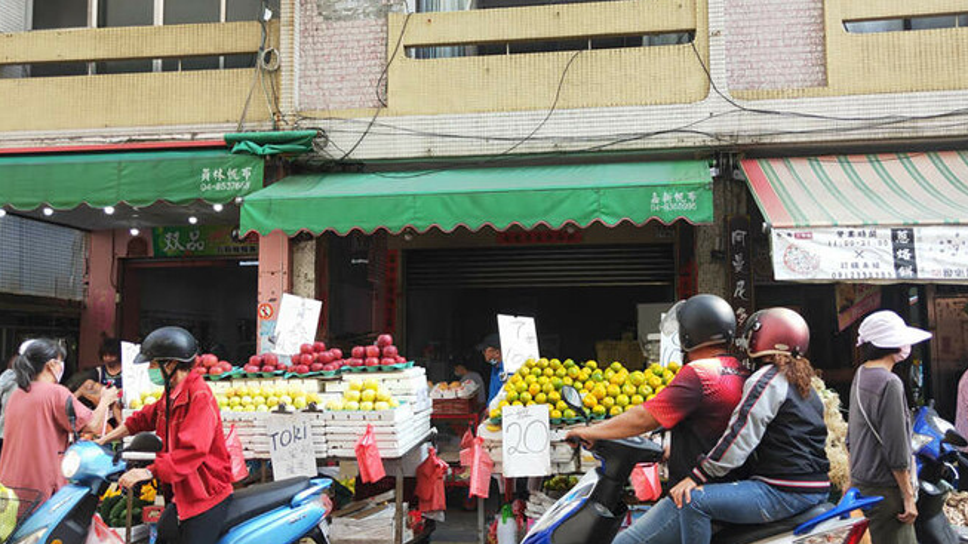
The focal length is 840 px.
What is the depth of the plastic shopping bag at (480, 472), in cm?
497.7
